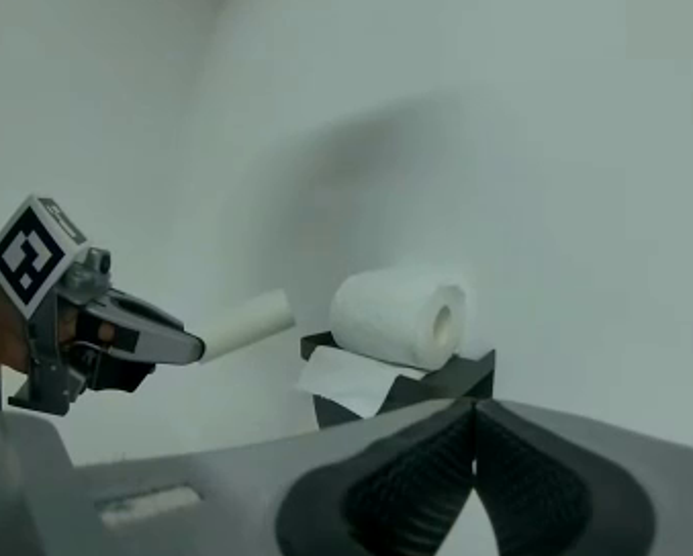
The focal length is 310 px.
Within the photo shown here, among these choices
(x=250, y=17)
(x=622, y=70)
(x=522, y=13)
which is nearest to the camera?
(x=622, y=70)

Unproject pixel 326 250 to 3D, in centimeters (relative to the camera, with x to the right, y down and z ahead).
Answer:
(-3.0, -3.9, 45.3)

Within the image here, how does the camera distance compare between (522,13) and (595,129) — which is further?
(522,13)

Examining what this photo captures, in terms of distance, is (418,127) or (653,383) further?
(418,127)

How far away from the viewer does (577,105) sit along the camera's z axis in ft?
0.64

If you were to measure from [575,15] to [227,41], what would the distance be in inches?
40.89

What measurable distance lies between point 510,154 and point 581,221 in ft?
0.32

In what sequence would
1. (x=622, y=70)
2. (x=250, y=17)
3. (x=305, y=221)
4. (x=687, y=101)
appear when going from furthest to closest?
(x=250, y=17) → (x=305, y=221) → (x=622, y=70) → (x=687, y=101)

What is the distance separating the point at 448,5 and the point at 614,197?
0.32 m

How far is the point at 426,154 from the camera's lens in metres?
0.32

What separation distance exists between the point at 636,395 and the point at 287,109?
65.6 cm

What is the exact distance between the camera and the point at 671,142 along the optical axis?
0.451 feet

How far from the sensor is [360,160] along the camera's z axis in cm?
40.0

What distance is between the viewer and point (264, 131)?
1.978 ft

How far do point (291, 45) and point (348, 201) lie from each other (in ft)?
1.36

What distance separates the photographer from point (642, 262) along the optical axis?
0.17 metres

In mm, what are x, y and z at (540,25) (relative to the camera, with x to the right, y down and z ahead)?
(176, -263, 211)

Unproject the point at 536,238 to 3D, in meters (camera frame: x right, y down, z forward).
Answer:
(0.164, -0.034, 0.233)

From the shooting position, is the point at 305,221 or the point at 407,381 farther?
the point at 305,221

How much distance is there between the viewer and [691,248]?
134 mm

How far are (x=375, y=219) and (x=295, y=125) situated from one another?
26.8 centimetres

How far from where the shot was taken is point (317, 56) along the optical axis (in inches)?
19.27

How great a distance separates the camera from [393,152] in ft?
1.17
